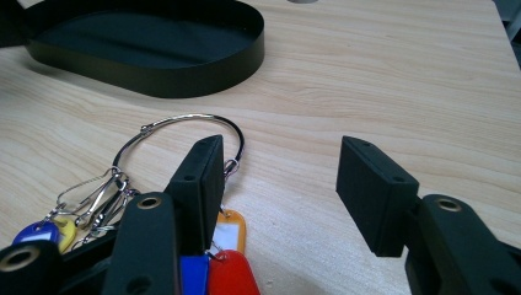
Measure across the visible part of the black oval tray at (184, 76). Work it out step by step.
Real size ≈ 24.2 cm
Opposite edges: (27, 49), (264, 49)
Apparent size = 264 - 27 = 237 px
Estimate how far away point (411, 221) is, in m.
0.073
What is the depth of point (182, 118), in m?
0.213
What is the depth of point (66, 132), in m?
0.207
